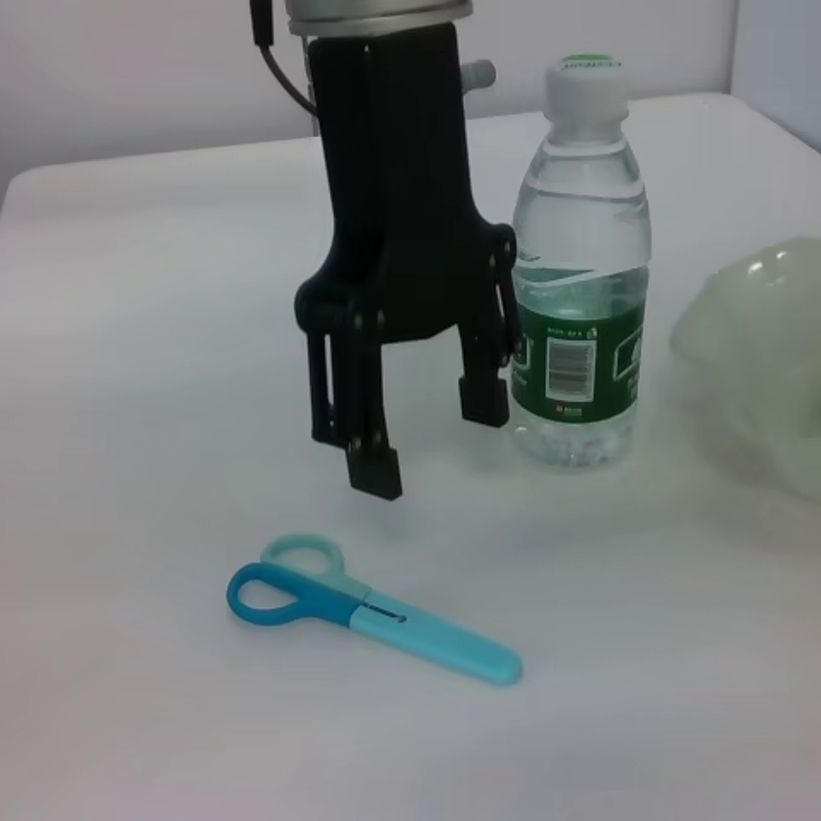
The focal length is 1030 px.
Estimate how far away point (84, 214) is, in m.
0.73
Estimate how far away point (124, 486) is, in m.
0.48
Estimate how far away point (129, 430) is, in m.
0.52
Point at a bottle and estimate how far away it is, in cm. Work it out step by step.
Location: (580, 276)
Opposite edges: (579, 464), (583, 55)
Span in pixels = sqrt((583 - 579)**2 + (464 - 55)**2) = 409 px
Physical span ~ 17.8 cm
Distance = focal length * physical span / span in pixels = 1030 * 17.8 / 409 = 44.8 cm
